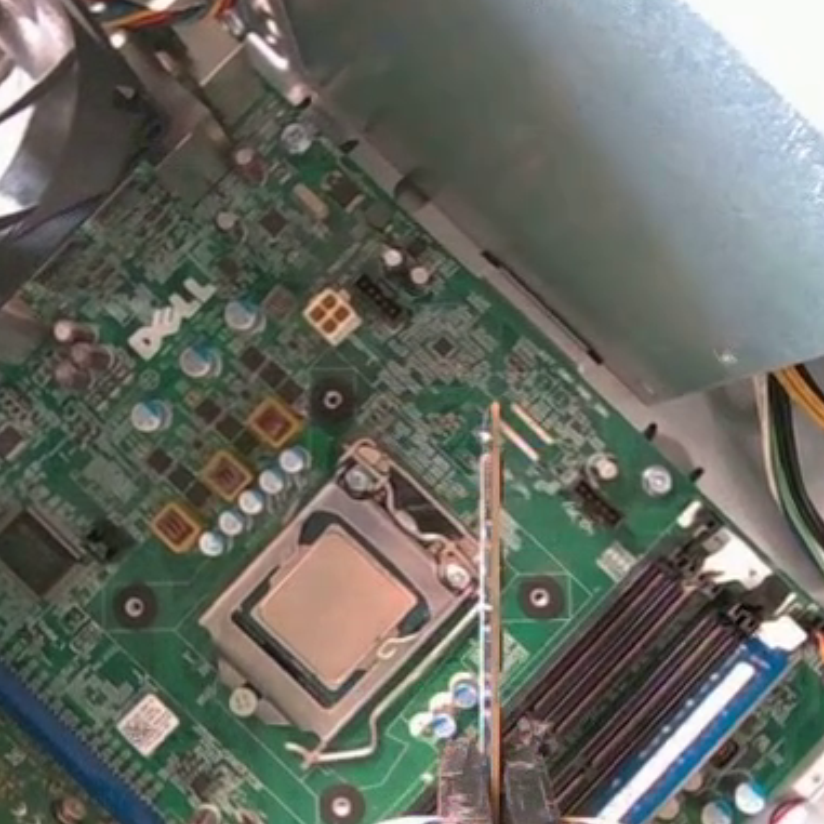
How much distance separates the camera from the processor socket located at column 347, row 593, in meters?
Around 0.219 meters.
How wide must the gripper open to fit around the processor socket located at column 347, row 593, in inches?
Around 1.8 inches.
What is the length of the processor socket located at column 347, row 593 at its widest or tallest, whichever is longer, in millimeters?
Around 66 millimeters.
